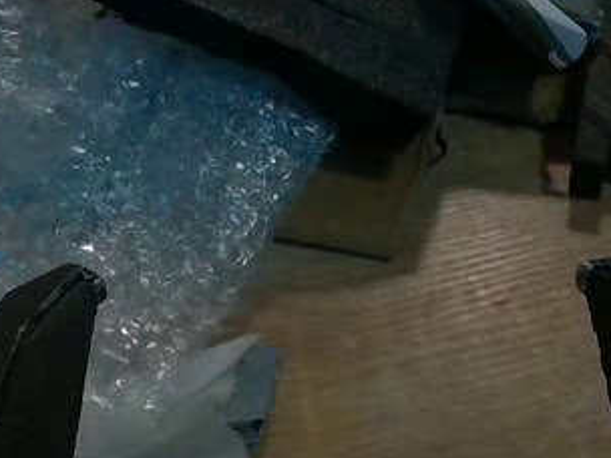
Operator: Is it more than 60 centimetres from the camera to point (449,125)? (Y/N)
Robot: N
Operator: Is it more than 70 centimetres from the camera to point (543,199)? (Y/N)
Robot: N
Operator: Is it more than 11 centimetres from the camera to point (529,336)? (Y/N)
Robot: Y
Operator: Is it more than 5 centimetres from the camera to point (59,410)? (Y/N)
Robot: Y
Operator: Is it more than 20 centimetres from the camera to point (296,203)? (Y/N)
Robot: Y
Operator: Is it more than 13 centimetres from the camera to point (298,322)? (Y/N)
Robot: Y
